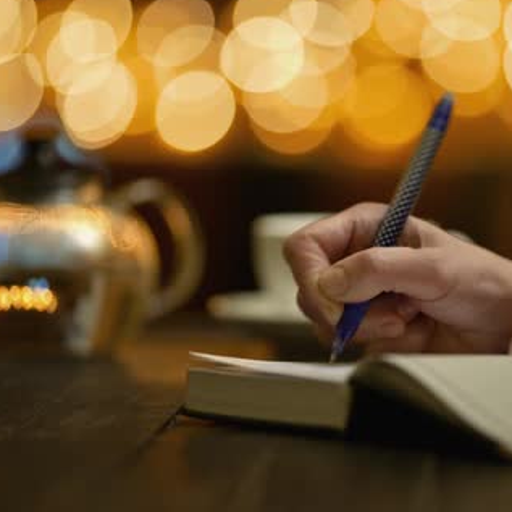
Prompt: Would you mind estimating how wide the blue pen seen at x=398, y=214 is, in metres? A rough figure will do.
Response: Roughly 0.01 metres.

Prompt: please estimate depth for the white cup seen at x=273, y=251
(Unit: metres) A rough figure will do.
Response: Depth: 1.21 metres.

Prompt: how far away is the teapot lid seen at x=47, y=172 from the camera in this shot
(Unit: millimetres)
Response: Estimated at 1096 millimetres.

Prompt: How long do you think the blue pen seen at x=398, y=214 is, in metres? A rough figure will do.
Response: Maybe 0.15 metres.

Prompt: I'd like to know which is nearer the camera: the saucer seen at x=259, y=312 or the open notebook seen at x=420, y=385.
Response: That would be the open notebook.

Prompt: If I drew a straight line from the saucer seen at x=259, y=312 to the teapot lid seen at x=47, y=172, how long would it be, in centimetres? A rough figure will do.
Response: About 16 centimetres.

